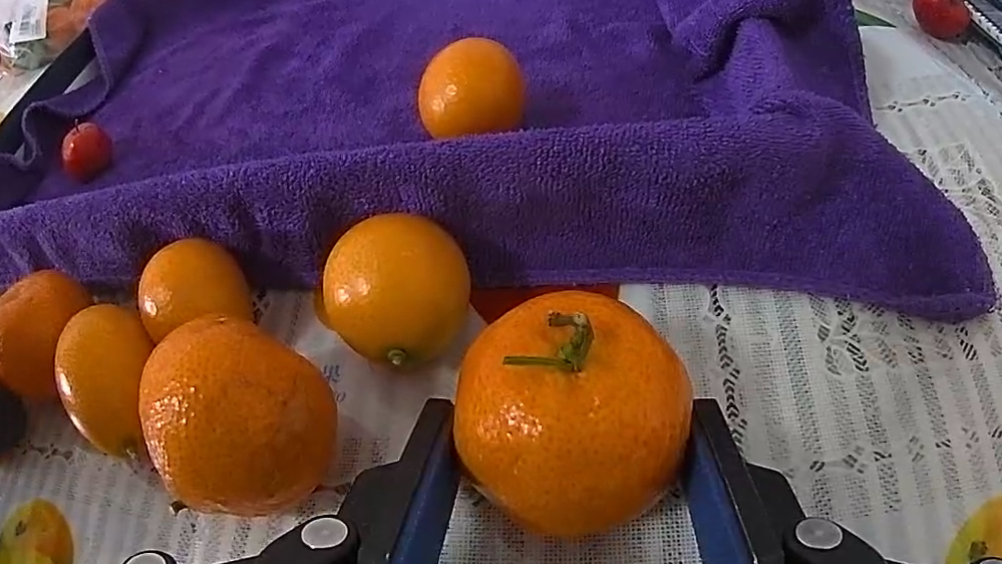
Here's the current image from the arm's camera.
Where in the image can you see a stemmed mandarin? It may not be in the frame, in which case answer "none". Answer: 572,410
